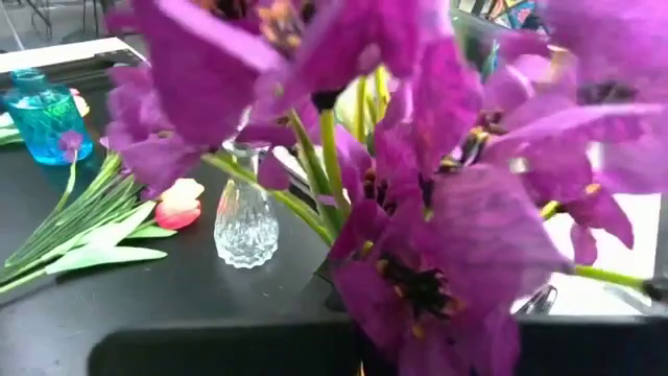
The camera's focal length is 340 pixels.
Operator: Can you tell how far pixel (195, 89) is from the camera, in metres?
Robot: I'd say 0.075 m.
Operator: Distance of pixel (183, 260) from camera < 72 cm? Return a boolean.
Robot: True
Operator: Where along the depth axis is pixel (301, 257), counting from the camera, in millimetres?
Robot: Around 385 mm.
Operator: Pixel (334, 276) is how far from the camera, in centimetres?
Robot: It's 7.3 cm away.
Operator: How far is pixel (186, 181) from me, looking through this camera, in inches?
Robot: 16.2 in, roughly.
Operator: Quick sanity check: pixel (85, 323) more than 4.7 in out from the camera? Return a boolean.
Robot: True
